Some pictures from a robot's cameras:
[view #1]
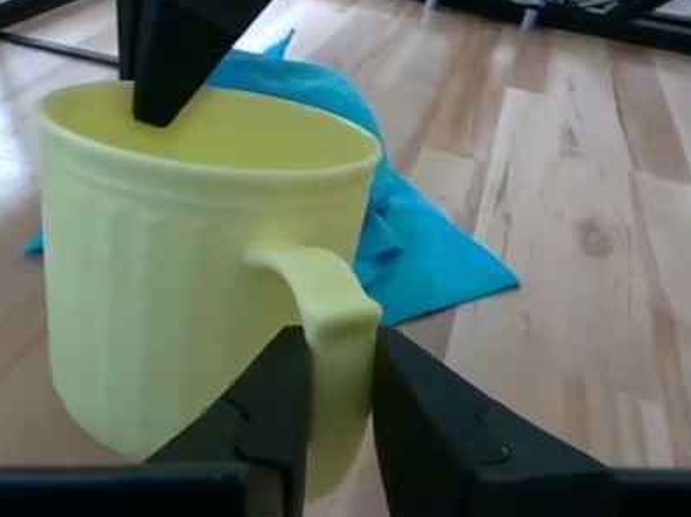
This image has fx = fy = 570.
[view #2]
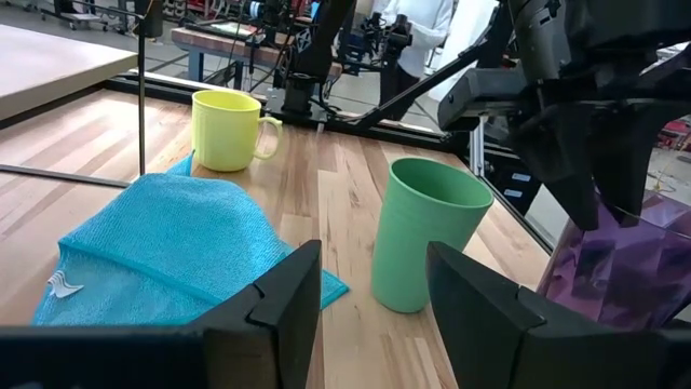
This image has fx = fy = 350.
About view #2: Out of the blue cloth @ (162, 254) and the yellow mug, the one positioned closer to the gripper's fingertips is the blue cloth.
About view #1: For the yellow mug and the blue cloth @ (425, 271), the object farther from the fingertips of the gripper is the blue cloth.
